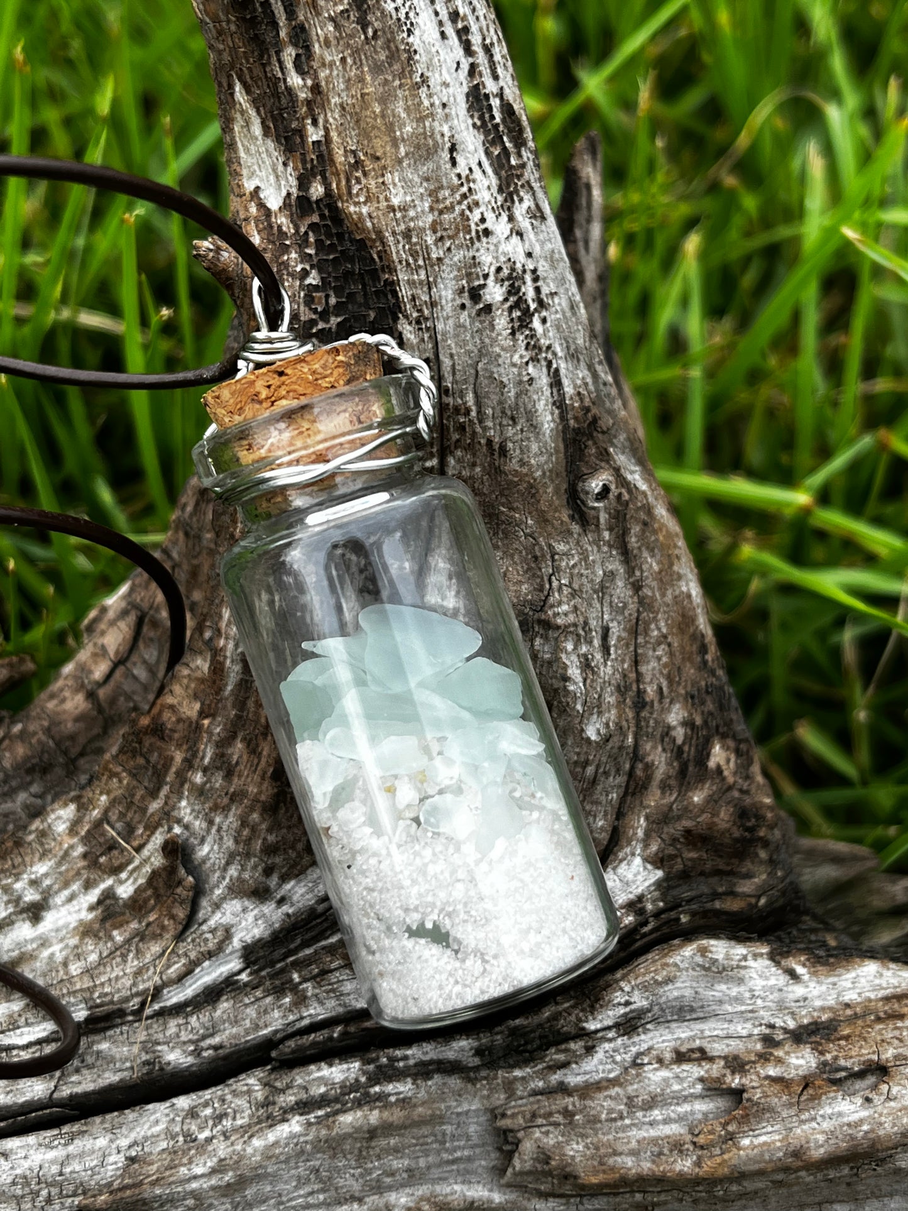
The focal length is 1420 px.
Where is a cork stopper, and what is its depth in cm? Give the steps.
Pixel: (309, 419)
Endpoints: (222, 431), (386, 393)
Apparent size = sqrt((386 - 222)**2 + (431 - 393)**2) = 168 px
True size ~ 1.3 cm
Distance = focal length * true size / apparent size = 1420 * 1.3 / 168 = 11.0 cm
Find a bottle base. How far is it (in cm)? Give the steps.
Pixel: (496, 1002)
Endpoints: (380, 1024), (612, 948)
Apparent size = sqrt((612 - 380)**2 + (1024 - 948)**2) = 244 px
True size ~ 1.9 cm
Distance = focal length * true size / apparent size = 1420 * 1.9 / 244 = 11.1 cm
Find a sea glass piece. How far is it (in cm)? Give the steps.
Pixel: (396, 714)
Endpoints: (330, 713), (472, 717)
Apparent size = sqrt((472 - 330)**2 + (717 - 713)**2) = 142 px
True size ~ 1.1 cm
Distance = focal length * true size / apparent size = 1420 * 1.1 / 142 = 11.0 cm
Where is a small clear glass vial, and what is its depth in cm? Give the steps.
Pixel: (407, 710)
Endpoints: (296, 405), (504, 1005)
Apparent size = sqrt((504 - 296)**2 + (1005 - 405)**2) = 635 px
True size ~ 5.0 cm
Distance = focal length * true size / apparent size = 1420 * 5.0 / 635 = 11.2 cm
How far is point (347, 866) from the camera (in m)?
0.113
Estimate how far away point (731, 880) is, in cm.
12.9
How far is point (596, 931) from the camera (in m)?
0.115
